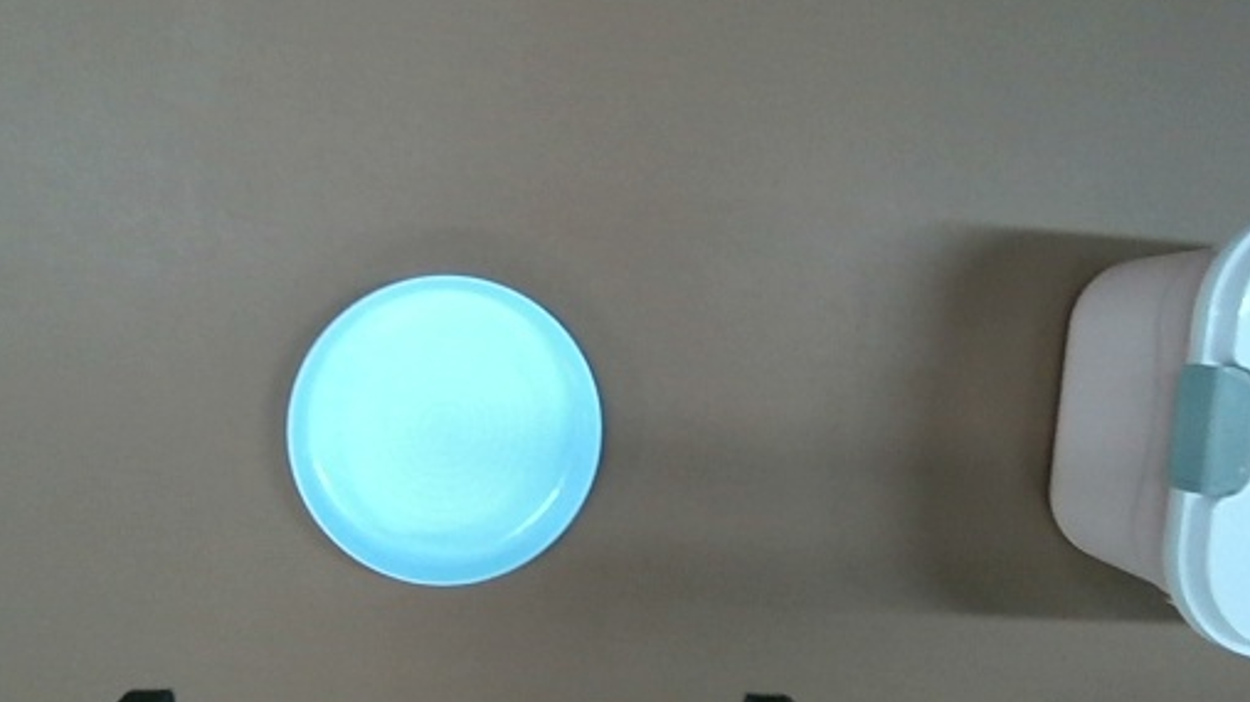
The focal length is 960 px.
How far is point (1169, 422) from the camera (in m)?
0.50
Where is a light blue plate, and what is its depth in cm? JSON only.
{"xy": [447, 432], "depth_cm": 58.2}
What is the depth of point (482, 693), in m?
0.60
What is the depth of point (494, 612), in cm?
59.9
